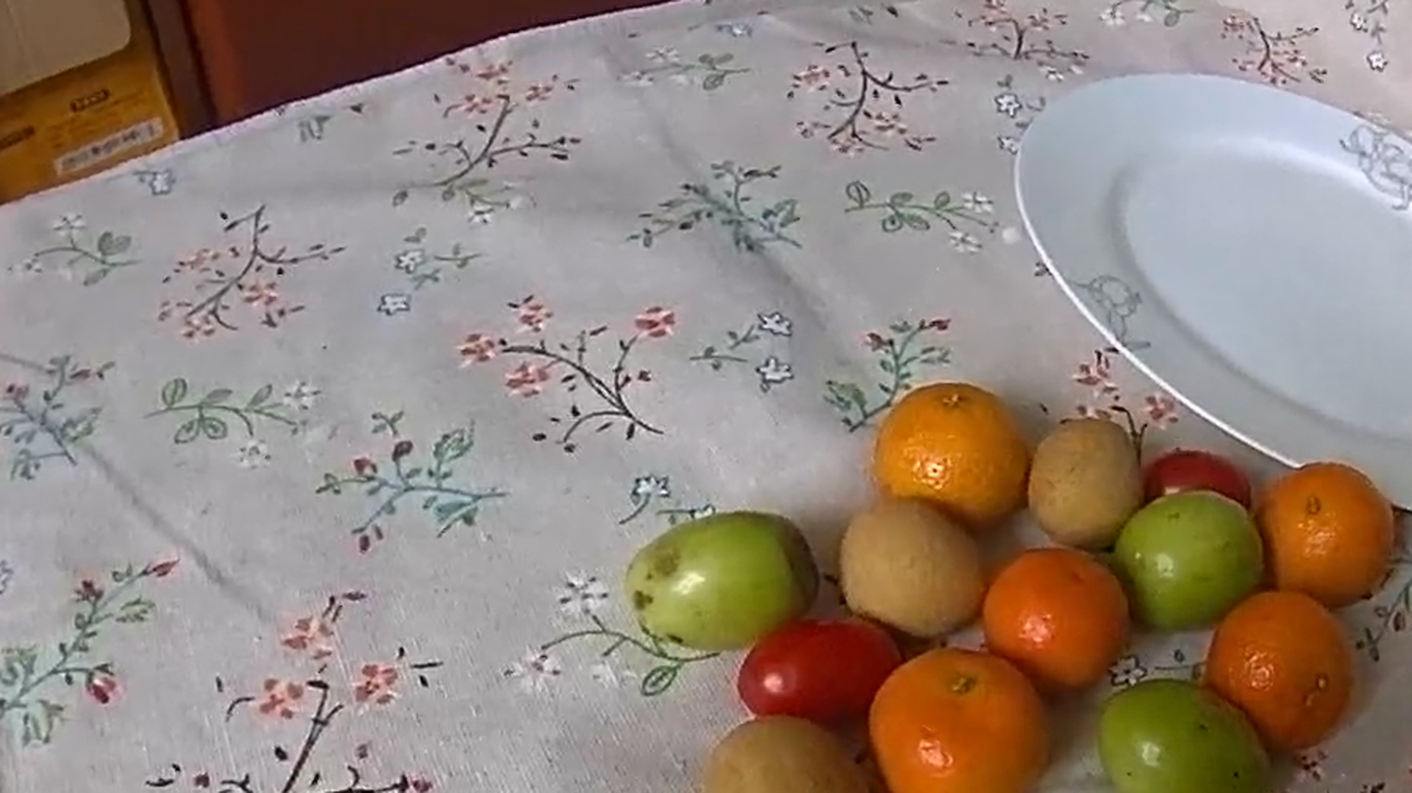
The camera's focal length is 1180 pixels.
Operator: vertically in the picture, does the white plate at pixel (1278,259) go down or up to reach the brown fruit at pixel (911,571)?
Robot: down
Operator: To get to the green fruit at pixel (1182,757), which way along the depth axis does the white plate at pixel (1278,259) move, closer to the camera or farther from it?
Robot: closer
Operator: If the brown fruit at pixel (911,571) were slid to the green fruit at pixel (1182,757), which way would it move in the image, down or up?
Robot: down
